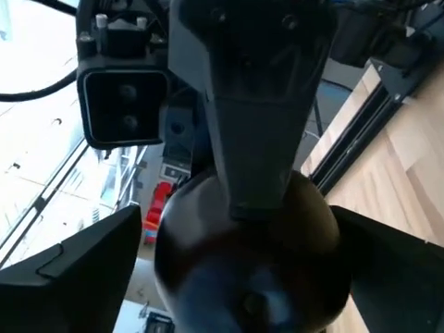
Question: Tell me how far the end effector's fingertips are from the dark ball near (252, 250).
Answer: Approximately 3.8 cm.

